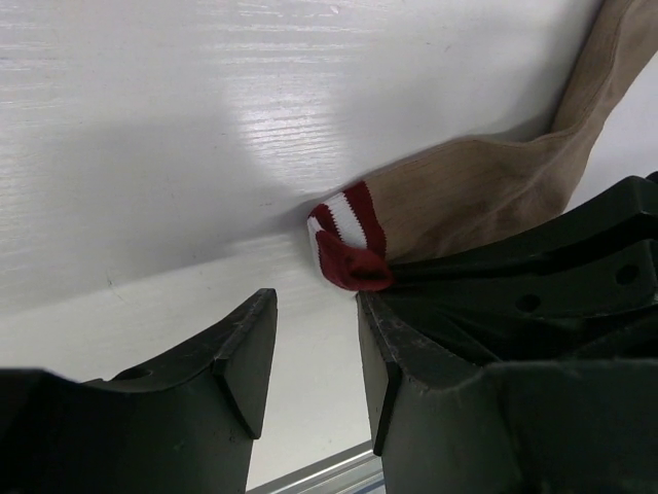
<question>Is the gap between the fingertips and the sock smaller than 21 cm?</question>
<answer>Yes</answer>
<question>Are my finger tips less than 9 cm off from the red-and-white striped cuff?</question>
<answer>Yes</answer>
